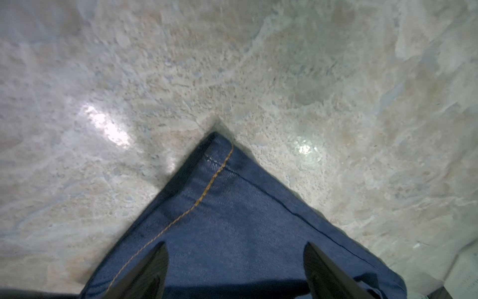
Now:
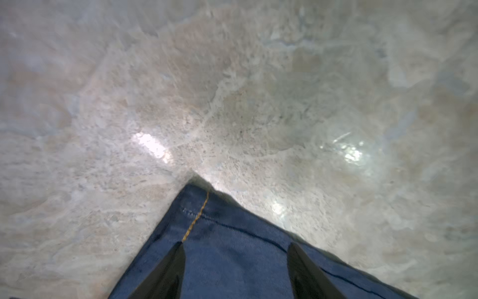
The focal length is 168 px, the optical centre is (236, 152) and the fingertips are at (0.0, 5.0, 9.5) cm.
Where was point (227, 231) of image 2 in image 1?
[245, 186]
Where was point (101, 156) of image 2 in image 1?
[115, 86]
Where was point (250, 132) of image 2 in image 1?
[282, 81]
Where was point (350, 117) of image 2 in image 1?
[362, 80]
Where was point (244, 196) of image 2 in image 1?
[262, 151]
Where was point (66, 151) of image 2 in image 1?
[65, 71]
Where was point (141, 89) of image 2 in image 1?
[182, 4]
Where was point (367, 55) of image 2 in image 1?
[387, 22]
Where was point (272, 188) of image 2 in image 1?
[288, 144]
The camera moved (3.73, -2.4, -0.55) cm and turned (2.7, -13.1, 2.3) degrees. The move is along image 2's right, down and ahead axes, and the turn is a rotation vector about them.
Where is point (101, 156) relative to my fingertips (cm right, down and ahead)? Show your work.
In image 1: (115, 86)
Lens distortion: small
With the camera's turn undone = (115, 86) rotated by (-2.7, 13.1, -2.3) degrees = (165, 106)
Shift in x = 165 - 101 = 64 px
Pixels from centre = 165 - 236 = -71 px
Depth = (focal length * move right - pixels from centre * move ahead) / shift = (168 * 3.73 - (-71) * (-0.55)) / 64 = (626.64 - 39.05) / 64 = 587.59 / 64 = 9.2 cm
Right of the camera = (x - centre x) * depth / focal length = (101 - 236) * 9.2 / 168 = -7.4 cm
Down from the camera = (y - centre y) * depth / focal length = (156 - 152) * 9.2 / 168 = 0.2 cm
Offset = (right, down, depth) - fingertips = (-7.4, 0.2, 9.2) - (0.0, 5.0, 9.5) = (-7.4, -4.8, -0.3) cm
Between the fingers? no
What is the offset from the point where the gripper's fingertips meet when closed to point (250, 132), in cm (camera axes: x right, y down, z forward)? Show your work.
In image 1: (282, 81)
Lens distortion: small
With the camera's turn undone = (282, 81) rotated by (-2.7, 13.1, -2.3) degrees = (322, 81)
Shift in x = 322 - 250 = 72 px
Pixels from centre = 322 - 236 = 86 px
Depth = (focal length * move right - pixels from centre * move ahead) / shift = (168 * 3.73 - 86 * (-0.55)) / 72 = (626.64 - (-47.3)) / 72 = 673.94 / 72 = 9.4 cm
Right of the camera = (x - centre x) * depth / focal length = (250 - 236) * 9.4 / 168 = 0.8 cm
Down from the camera = (y - centre y) * depth / focal length = (132 - 152) * 9.4 / 168 = -1.1 cm
Offset = (right, down, depth) - fingertips = (0.8, -1.1, 9.4) - (0.0, 5.0, 9.5) = (0.8, -6.1, -0.1) cm
Between the fingers? no
